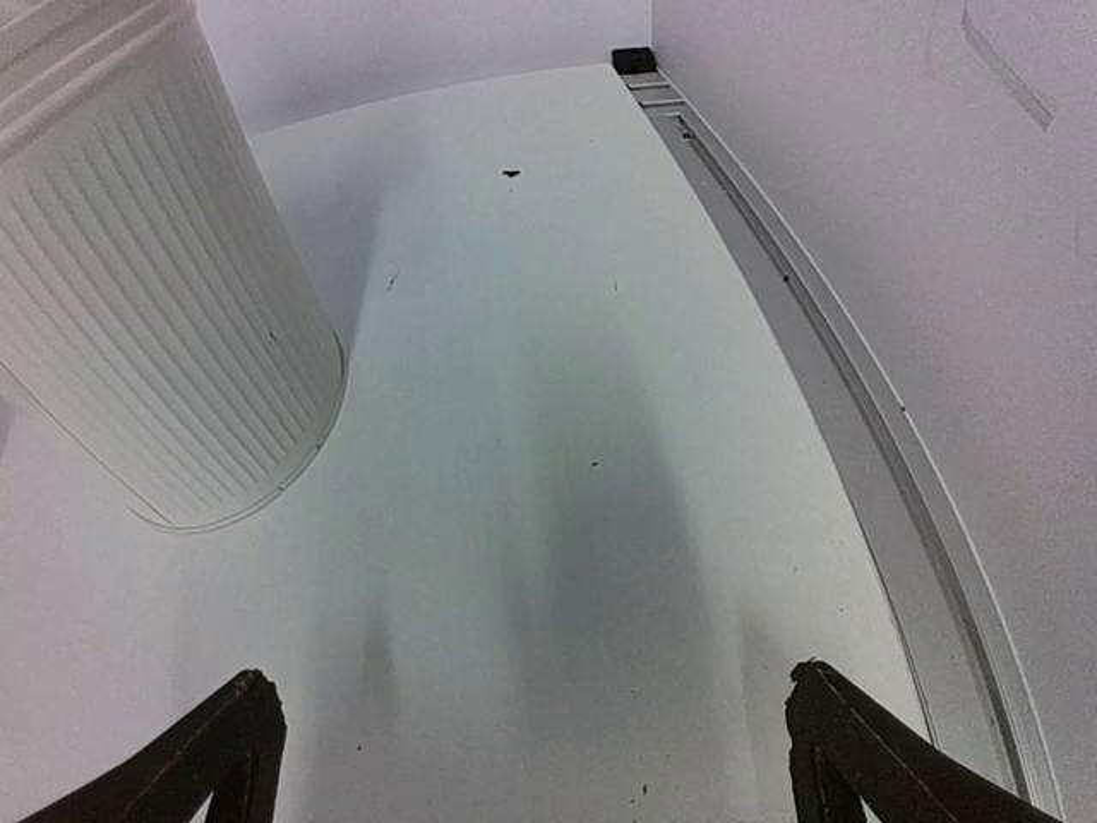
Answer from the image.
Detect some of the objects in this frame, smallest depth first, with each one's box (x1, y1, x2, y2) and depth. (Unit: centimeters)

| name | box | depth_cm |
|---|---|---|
| white ribbed trash can | [0, 0, 345, 530] | 11.7 |
| black plastic part | [612, 46, 656, 75] | 37.0 |

